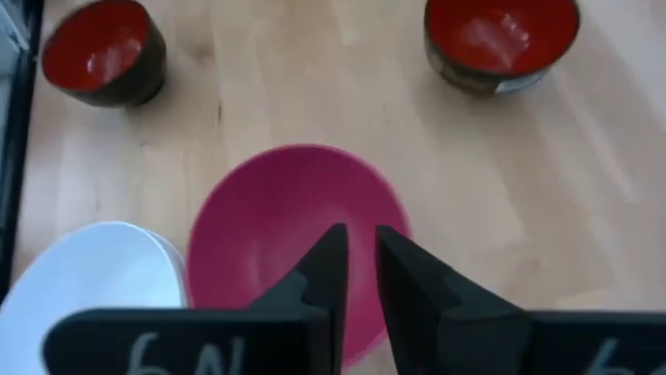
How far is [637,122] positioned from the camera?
0.937ft

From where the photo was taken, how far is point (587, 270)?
0.25m

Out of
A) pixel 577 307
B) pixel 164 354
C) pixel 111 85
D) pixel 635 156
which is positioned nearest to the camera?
pixel 164 354

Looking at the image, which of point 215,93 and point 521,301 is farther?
point 215,93

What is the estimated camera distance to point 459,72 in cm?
25.9

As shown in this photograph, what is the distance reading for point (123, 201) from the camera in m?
0.33

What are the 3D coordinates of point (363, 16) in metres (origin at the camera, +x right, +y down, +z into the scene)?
(0.035, -0.190, 0.371)

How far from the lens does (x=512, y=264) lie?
261 millimetres

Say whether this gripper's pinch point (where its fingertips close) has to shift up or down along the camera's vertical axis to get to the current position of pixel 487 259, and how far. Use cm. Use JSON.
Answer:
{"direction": "down", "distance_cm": 3.9}

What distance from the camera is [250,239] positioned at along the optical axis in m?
0.27

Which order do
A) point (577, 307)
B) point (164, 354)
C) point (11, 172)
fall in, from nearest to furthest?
point (164, 354), point (577, 307), point (11, 172)

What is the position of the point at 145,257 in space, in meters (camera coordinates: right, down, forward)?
(-0.157, 0.059, 0.280)

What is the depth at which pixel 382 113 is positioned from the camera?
1.066ft

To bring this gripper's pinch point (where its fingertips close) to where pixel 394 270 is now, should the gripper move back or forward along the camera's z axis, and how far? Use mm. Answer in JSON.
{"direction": "back", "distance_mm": 28}

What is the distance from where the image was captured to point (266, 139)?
1.094ft

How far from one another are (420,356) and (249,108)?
323 mm

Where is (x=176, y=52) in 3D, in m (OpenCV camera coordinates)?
(-0.183, -0.159, 0.392)

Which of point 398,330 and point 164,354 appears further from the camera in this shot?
point 398,330

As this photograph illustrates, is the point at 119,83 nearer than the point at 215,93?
Yes

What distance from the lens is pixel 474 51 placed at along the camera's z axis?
29.6 centimetres

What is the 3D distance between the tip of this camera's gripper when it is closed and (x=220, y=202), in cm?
16.4

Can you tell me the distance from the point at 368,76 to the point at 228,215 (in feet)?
0.65

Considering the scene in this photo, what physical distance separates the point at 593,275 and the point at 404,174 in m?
0.16

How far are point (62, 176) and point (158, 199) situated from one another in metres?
0.12

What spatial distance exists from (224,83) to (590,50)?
1.205ft

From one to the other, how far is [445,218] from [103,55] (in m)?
0.39

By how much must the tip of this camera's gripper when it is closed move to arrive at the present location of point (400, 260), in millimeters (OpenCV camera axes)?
(5, -1, -31)
